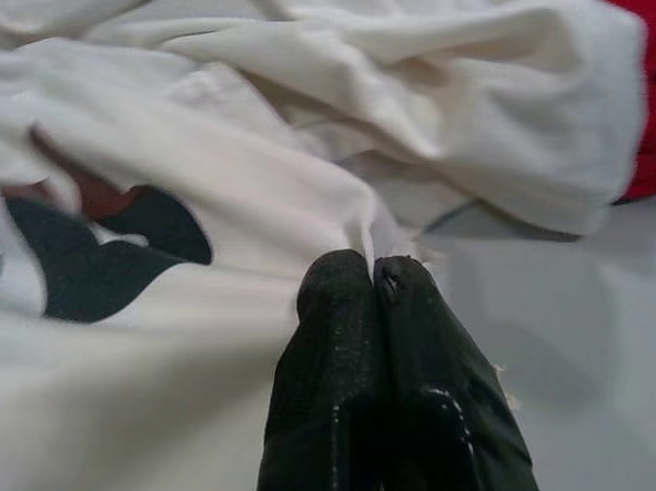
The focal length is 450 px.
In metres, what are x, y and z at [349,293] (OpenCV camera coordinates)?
(0.004, 0.008, 0.077)

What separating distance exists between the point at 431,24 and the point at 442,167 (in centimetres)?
4.0

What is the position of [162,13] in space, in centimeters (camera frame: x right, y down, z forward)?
(-6.5, -9.1, 17.3)

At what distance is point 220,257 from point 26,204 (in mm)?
69

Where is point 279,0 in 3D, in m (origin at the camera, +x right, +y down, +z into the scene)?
(-0.016, -0.080, 0.144)

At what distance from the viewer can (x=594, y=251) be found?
0.144m

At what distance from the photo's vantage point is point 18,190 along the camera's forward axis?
0.477 feet

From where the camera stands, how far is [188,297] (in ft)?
0.387

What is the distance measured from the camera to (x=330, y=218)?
128 mm

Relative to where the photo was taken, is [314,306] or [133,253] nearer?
[314,306]

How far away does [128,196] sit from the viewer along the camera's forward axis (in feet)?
0.453

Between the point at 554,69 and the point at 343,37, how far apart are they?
60 mm

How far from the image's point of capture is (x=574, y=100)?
110 millimetres

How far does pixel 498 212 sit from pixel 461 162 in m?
0.043

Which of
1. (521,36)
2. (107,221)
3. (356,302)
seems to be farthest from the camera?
(107,221)

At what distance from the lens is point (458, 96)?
0.406 ft

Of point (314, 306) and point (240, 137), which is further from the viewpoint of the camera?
point (240, 137)

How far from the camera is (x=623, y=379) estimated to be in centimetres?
11.8

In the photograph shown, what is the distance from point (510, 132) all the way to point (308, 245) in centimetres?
6.3

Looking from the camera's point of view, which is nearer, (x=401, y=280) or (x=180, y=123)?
(x=401, y=280)

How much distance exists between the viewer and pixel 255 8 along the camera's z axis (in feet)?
0.513

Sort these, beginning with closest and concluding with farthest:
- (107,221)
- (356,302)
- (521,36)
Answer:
(356,302) < (521,36) < (107,221)

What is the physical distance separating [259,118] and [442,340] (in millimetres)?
106
